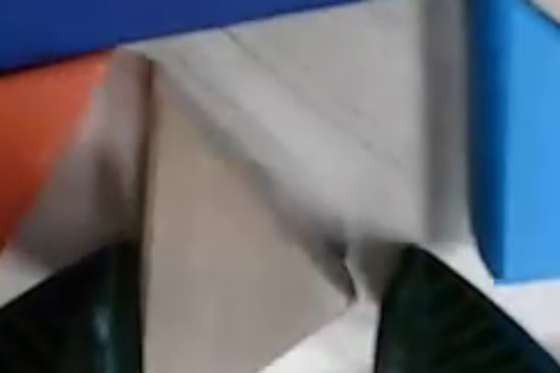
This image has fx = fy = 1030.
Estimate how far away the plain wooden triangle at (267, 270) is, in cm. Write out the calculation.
True span ≈ 2.4 cm
Opposite edges: (141, 264), (340, 275)
Apparent span = sqrt((340 - 141)^2 + (275 - 264)^2) = 199 px
Distance = focal length * true span / apparent span = 1030 * 2.4 / 199 = 12.4 cm
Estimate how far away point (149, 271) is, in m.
0.122
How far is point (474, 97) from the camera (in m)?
0.116
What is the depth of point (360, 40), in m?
0.115
